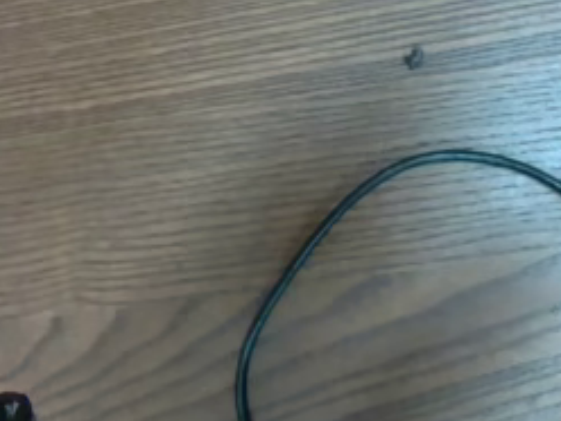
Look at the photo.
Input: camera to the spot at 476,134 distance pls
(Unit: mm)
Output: around 303 mm
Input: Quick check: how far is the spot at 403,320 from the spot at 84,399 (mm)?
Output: around 146 mm
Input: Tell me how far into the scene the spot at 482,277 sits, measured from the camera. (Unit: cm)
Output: around 30.4 cm
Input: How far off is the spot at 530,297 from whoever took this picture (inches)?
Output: around 11.8 in
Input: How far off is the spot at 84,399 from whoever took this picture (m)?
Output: around 0.347 m
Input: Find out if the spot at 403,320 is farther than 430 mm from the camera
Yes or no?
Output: no
